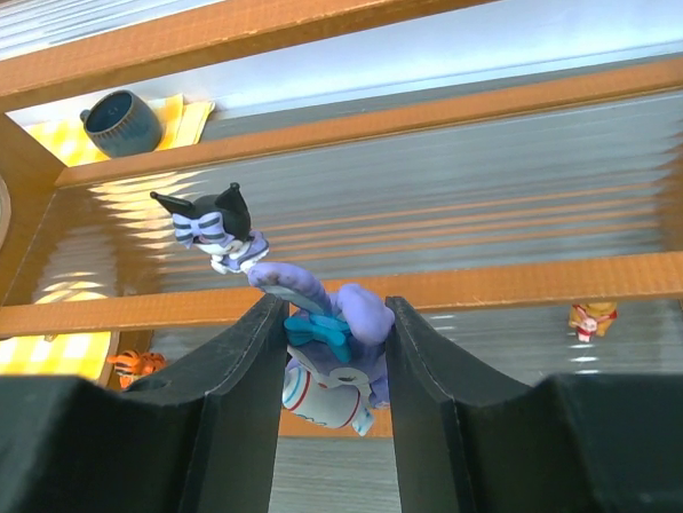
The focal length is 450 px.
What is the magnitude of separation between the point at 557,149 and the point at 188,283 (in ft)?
0.778

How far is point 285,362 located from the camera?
0.443 feet

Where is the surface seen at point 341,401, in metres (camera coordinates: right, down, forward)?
(0.000, 0.047, 0.147)

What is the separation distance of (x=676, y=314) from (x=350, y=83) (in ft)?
1.427

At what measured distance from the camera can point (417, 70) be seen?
0.551 metres

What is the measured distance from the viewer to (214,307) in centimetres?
25.6

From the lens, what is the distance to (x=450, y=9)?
0.430 ft

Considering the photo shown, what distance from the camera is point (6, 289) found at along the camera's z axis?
31.4 centimetres

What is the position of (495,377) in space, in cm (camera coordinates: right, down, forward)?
(2.7, 2.1, 7.9)

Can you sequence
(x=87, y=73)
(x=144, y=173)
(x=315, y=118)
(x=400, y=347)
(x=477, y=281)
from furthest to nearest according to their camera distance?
(x=315, y=118)
(x=144, y=173)
(x=477, y=281)
(x=87, y=73)
(x=400, y=347)

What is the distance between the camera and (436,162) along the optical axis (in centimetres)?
28.1

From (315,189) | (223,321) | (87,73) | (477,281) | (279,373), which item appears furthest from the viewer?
(315,189)

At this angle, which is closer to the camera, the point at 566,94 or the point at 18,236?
the point at 566,94

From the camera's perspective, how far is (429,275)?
0.230 m

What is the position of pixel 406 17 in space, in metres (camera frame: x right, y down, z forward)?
(0.020, -0.072, 0.134)

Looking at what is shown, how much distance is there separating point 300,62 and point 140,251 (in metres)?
0.362

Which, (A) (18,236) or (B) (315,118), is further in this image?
(B) (315,118)

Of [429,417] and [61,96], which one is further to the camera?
[61,96]

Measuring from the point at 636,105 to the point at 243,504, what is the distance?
286 mm

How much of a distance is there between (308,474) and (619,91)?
1.101ft

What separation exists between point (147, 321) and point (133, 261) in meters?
0.056

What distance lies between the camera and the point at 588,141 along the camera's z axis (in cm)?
25.9

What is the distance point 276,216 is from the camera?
289 mm
